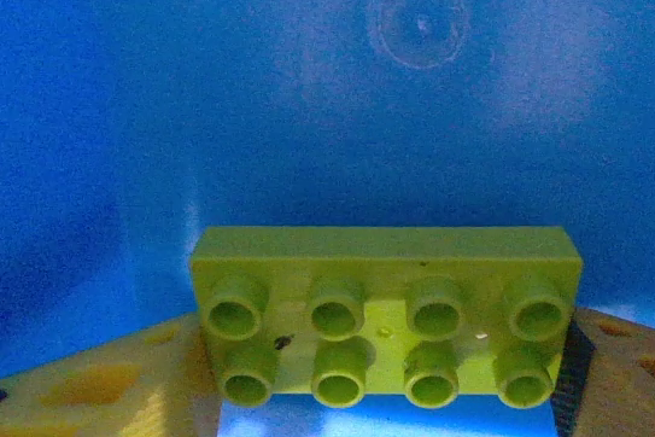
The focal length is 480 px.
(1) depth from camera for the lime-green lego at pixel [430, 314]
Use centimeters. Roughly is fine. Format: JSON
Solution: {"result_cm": 8}
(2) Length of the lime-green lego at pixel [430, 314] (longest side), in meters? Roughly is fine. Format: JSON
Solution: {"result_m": 0.06}
